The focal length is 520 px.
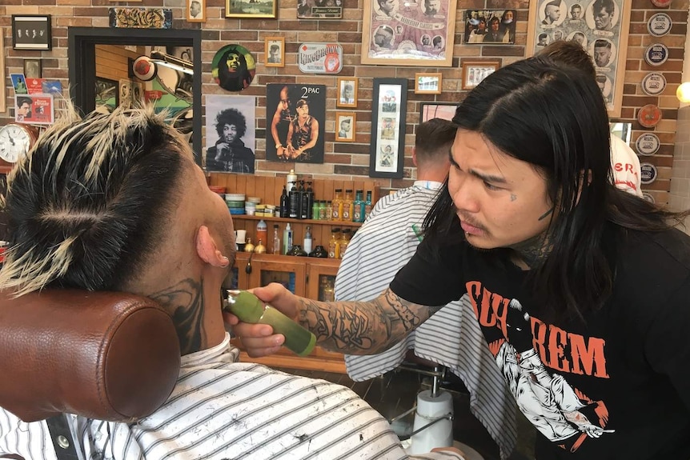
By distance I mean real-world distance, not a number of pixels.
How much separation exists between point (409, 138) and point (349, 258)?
1357 millimetres

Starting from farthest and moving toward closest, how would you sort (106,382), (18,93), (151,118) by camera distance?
(18,93) → (151,118) → (106,382)

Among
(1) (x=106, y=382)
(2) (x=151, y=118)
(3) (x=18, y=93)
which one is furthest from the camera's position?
(3) (x=18, y=93)

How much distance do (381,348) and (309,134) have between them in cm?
260

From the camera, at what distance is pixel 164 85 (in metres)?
7.03

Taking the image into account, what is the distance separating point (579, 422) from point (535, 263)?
0.36 meters

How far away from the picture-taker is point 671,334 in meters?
0.89

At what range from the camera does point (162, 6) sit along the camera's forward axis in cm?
383

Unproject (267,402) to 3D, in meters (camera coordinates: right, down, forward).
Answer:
(-0.13, 0.29, 0.88)

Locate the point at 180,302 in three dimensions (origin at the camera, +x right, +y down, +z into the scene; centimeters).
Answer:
(-29, 13, 91)

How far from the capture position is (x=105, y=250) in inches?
31.4

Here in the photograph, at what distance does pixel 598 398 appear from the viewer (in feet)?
3.48

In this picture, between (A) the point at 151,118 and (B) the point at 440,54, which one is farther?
(B) the point at 440,54

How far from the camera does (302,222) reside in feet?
12.4

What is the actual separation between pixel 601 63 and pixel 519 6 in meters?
0.67

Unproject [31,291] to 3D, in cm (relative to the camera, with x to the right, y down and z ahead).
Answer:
(-45, 9, 74)

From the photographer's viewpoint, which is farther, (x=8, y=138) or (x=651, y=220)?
(x=8, y=138)

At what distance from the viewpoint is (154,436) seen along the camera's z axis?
0.80 meters

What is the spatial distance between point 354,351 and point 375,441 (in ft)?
1.78

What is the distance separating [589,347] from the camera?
40.3 inches

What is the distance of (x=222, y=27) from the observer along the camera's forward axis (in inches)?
149

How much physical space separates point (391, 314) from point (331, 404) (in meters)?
0.53
